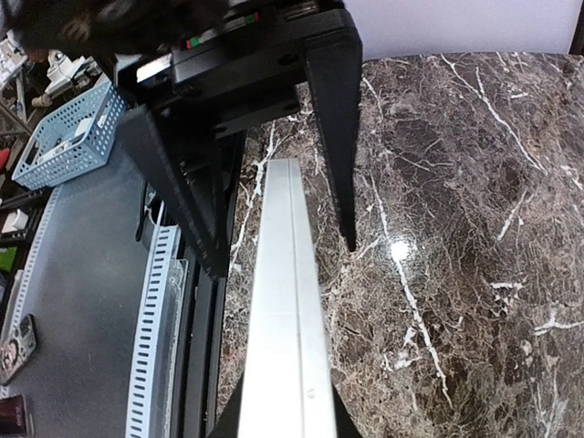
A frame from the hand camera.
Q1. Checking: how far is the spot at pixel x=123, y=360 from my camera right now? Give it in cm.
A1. around 34.5 cm

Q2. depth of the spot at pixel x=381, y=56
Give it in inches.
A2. around 19.6 in

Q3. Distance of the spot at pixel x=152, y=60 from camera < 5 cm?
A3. no

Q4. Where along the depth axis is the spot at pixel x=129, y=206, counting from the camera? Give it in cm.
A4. around 47.7 cm

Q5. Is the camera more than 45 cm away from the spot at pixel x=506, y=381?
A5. no

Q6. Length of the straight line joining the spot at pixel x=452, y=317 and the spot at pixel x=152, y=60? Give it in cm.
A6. around 32.3 cm

